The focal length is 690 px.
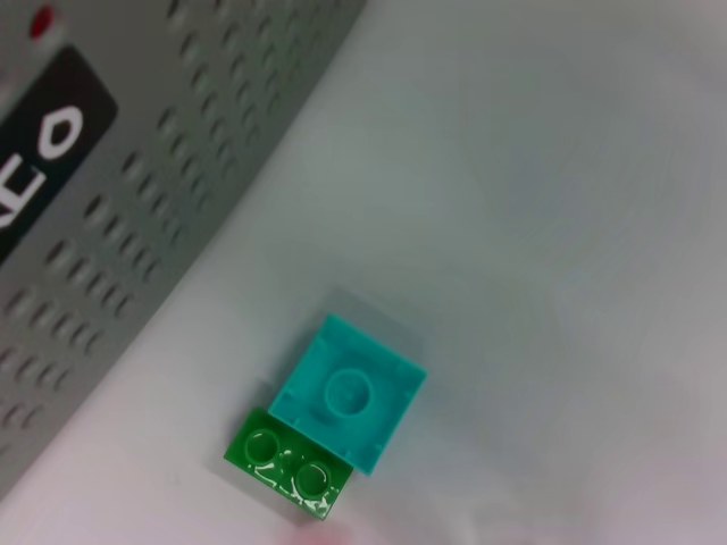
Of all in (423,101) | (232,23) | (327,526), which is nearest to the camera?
(232,23)

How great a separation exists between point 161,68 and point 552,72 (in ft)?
0.465

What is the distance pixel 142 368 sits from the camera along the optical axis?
189mm

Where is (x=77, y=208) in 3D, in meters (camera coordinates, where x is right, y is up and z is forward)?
(-0.046, 0.011, 0.114)

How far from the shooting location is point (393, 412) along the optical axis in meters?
0.185

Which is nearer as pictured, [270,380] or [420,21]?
[270,380]

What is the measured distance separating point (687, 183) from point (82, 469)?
191mm

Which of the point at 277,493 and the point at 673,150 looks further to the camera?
the point at 673,150

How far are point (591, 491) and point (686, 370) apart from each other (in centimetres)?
4.4

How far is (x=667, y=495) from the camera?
0.622ft

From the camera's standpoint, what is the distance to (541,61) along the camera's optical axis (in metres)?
0.217

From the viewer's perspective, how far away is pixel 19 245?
106 millimetres

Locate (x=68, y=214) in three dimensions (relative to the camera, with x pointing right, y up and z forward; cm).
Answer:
(-4.6, 1.0, 11.3)

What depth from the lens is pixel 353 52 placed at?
214 millimetres

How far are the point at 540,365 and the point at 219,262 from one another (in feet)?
0.312

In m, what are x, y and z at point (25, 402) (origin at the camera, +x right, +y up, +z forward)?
(-0.067, -0.026, 0.142)

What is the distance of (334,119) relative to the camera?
0.209 meters

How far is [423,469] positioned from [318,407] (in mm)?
33

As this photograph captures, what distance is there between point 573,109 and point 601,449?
10.2 centimetres

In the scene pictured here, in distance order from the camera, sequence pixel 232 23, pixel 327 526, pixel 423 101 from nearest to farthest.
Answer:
pixel 232 23 → pixel 327 526 → pixel 423 101

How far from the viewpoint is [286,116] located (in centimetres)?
19.1

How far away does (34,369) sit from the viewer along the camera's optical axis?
0.448ft

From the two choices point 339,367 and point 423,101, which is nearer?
point 339,367
